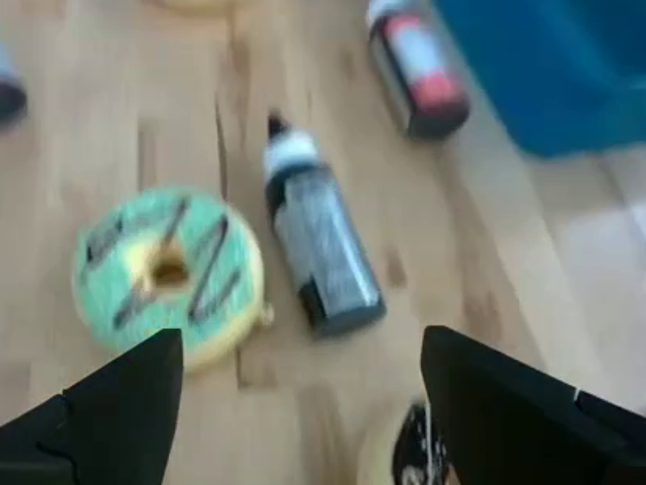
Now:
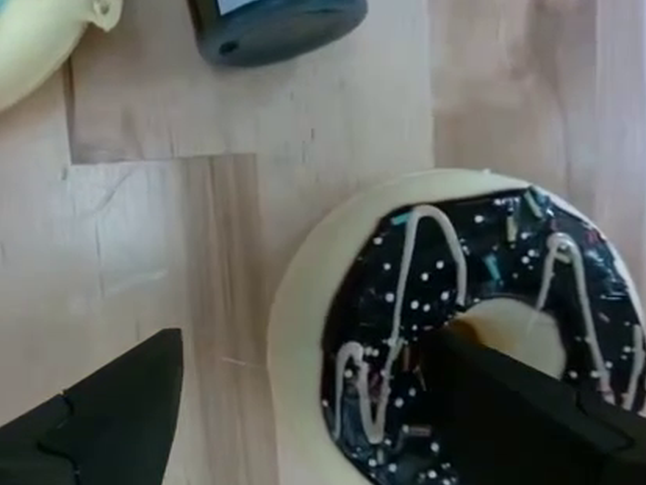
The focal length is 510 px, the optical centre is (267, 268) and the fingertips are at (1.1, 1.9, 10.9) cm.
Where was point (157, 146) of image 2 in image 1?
[284, 381]
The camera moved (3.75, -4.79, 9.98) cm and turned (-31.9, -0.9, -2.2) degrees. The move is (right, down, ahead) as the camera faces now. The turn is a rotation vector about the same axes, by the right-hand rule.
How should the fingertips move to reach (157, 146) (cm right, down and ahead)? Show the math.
In image 1: (284, 381)
Lens distortion: small
Corrected for the turn = (284, 381) rotated by (31.9, 0.9, 2.2) degrees = (294, 89)
Disparity in x = 294 - 157 = 137 px
Pixels from centre = 294 - 267 = 27 px
Depth = (focal length * move right - pixels from centre * move ahead) / disparity = (510 * 3.75 - 27 * 9.98) / 137 = (1912.5 - 269.46) / 137 = 1643.04 / 137 = 12.0 cm
Right of the camera = (x - centre x) * depth / focal length = (157 - 267) * 12.0 / 510 = -2.6 cm
Down from the camera = (y - centre y) * depth / focal length = (146 - 268) * 12.0 / 510 = -2.9 cm
Offset = (right, down, depth) - fingertips = (-2.6, -2.9, 12.0) - (1.1, 1.9, 10.9) = (-3.7, -4.8, 1.1) cm
Is that point where the fingertips would close? no
